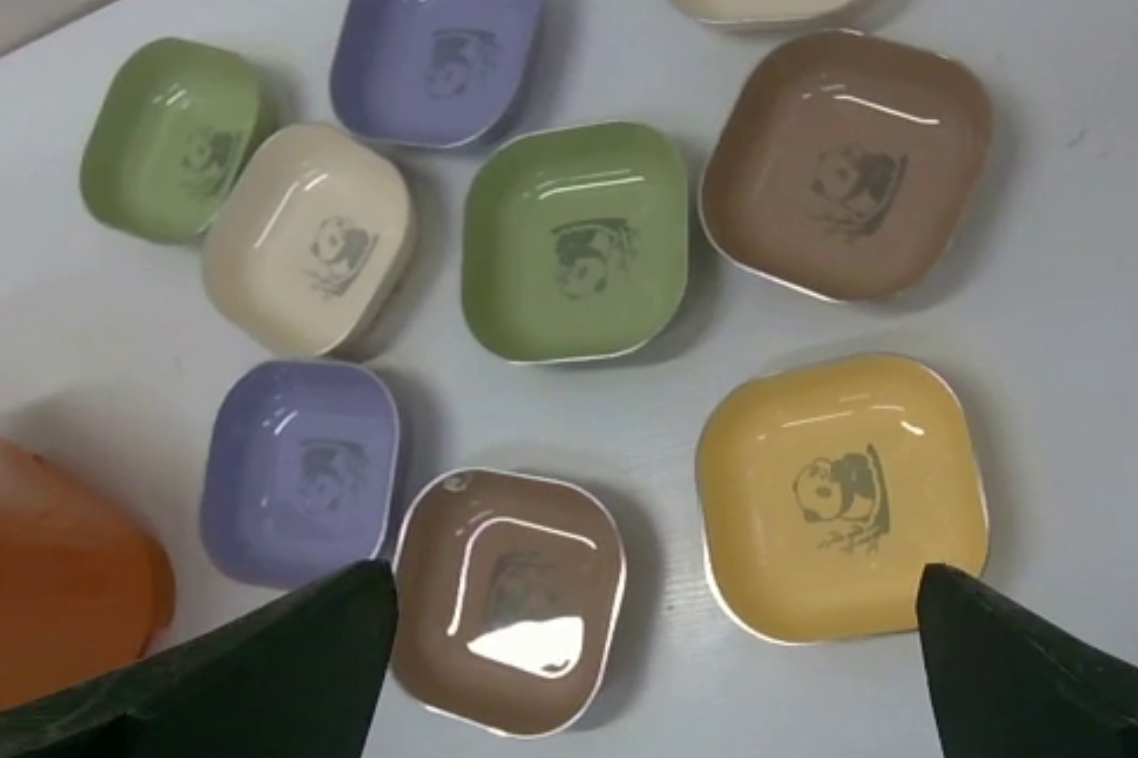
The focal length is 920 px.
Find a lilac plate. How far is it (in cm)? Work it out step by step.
Position in the image: (303, 451)
Endpoints: (209, 461), (393, 487)
Size in the image = sqrt((393 - 209)^2 + (487 - 461)^2) = 186 px
True size ≈ 12.3 cm
Distance from the camera = focal length * true size / size in the image = 920 * 12.3 / 186 = 60.8 cm
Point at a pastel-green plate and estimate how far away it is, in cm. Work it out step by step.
Position in the image: (576, 221)
Endpoints: (576, 127), (576, 360)
Size in the image = 360 - 127 = 233 px
True size ≈ 14.0 cm
Distance from the camera = focal length * true size / size in the image = 920 * 14.0 / 233 = 55.3 cm
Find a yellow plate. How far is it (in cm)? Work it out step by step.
Position in the image: (841, 486)
Endpoints: (704, 517), (978, 480)
Size in the image = sqrt((978 - 704)^2 + (517 - 480)^2) = 276 px
True size ≈ 14.7 cm
Distance from the camera = focal length * true size / size in the image = 920 * 14.7 / 276 = 49.0 cm
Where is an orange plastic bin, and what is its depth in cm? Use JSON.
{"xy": [43, 590], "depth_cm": 52.4}
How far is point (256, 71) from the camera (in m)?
0.637
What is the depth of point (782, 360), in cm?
52.3
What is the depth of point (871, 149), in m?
0.522
